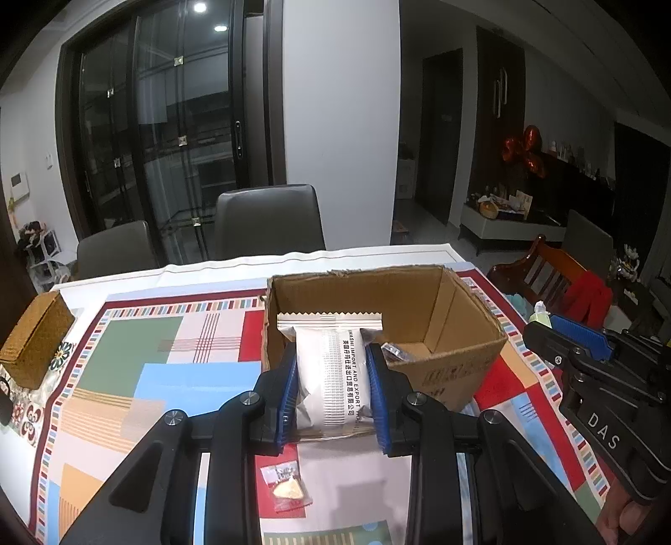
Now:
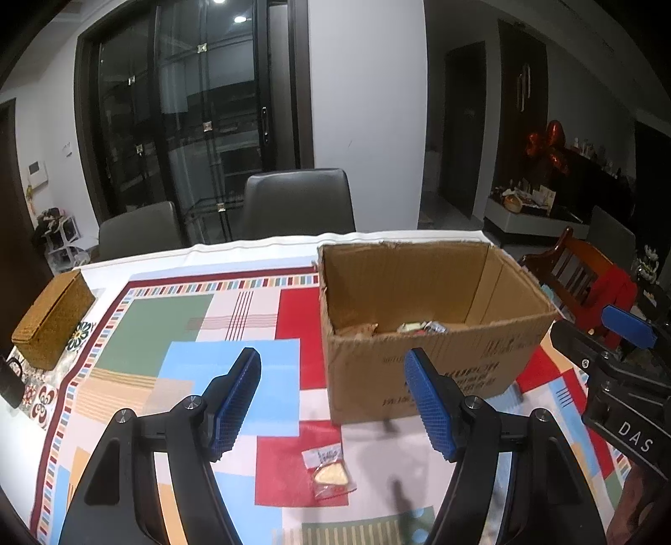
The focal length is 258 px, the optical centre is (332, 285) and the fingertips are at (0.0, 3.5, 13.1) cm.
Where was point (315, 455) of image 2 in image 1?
[273, 471]
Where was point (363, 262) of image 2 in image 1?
[313, 291]
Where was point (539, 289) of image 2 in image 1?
[494, 310]
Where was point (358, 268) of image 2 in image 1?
[308, 296]
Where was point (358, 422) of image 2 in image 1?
[313, 441]
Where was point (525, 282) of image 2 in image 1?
[477, 306]
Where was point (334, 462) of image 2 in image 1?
[291, 478]
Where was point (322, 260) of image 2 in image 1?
[271, 291]
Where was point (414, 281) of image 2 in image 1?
[367, 307]
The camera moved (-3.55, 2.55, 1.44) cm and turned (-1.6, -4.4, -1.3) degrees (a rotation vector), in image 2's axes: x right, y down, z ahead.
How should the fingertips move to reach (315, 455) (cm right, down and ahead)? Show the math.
In image 1: (273, 471)
Lens distortion: too large to triangulate
Estimated depth: about 22.8 cm
Right of the camera: about -1.7 cm
Down from the camera: about 17.8 cm
Offset = (right, down, depth) - fingertips = (-1.7, 17.8, 22.8) - (0.0, 3.5, 13.1) = (-1.7, 14.3, 9.7) cm
Would closing now pinch that exact spot? no
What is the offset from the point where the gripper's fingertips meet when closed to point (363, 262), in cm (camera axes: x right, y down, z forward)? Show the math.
In image 1: (313, 291)
Lens distortion: small
Corrected for the turn = (313, 291) rotated by (1.6, 4.4, 1.3) degrees = (333, 284)
Parallax in x = 333 - 363 = -30 px
Pixels from centre = 333 - 332 = 1 px
Depth = (focal length * move right - pixels from centre * move ahead) / parallax = (258 * (-3.55) - 1 * 1.44) / (-30) = (-915.9 - 1.44) / (-30) = -917.34 / (-30) = 30.6 cm
Right of the camera = (x - centre x) * depth / focal length = (363 - 332) * 30.6 / 258 = 3.7 cm
Down from the camera = (y - centre y) * depth / focal length = (262 - 285) * 30.6 / 258 = -2.7 cm
Offset = (right, down, depth) - fingertips = (3.7, -2.7, 30.6) - (0.0, 3.5, 13.1) = (3.7, -6.2, 17.5) cm
Would closing now pinch that exact spot? no
